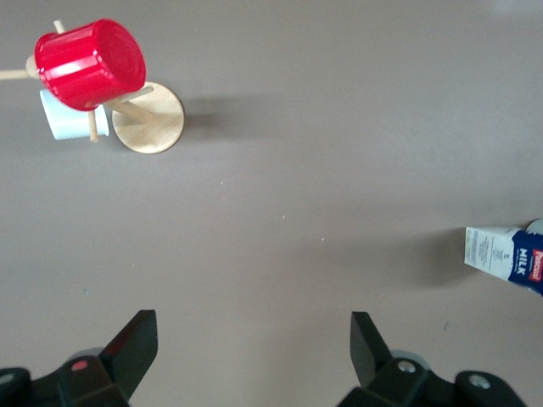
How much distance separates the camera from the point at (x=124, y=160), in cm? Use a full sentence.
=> The point at (x=124, y=160) appears at a camera distance of 59.8 centimeters.
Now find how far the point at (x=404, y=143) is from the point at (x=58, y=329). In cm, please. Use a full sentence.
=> The vector from the point at (x=58, y=329) to the point at (x=404, y=143) has a length of 74.7 centimeters.
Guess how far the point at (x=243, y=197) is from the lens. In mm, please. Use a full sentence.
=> The distance from the camera to the point at (x=243, y=197) is 608 millimeters.
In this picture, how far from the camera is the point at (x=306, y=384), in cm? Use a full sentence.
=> Looking through the camera, the point at (x=306, y=384) is about 65.1 centimeters away.
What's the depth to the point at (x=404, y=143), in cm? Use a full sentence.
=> The point at (x=404, y=143) has a depth from the camera of 60.4 centimeters.
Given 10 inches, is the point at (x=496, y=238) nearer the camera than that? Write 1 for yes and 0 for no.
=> 0
